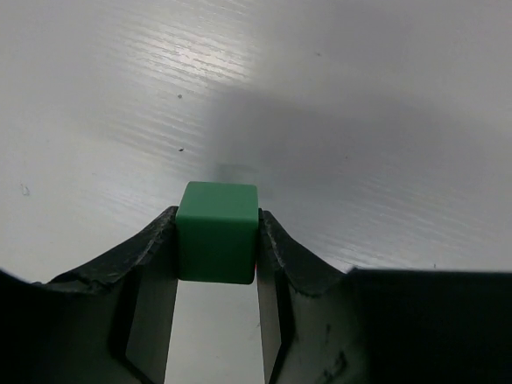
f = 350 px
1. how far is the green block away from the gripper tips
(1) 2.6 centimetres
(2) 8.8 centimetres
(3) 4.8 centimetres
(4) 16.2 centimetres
(1)
